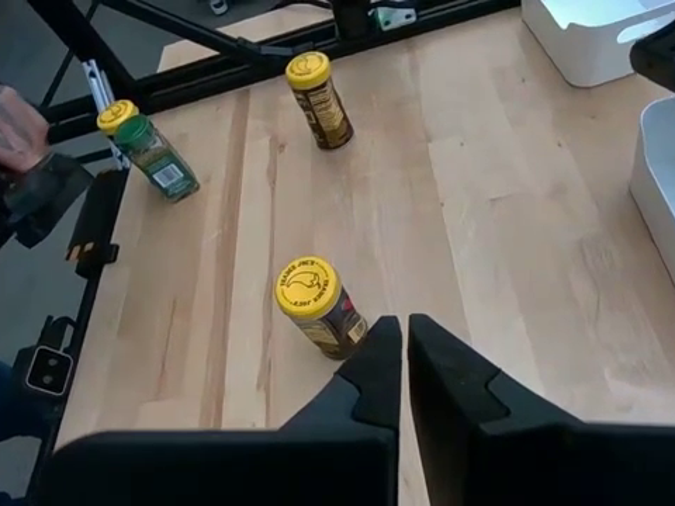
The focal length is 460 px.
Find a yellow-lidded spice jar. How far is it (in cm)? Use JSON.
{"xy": [310, 293], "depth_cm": 33.6}
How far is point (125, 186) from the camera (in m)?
0.636
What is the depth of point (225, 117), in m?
0.657
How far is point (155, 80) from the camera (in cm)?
71.9
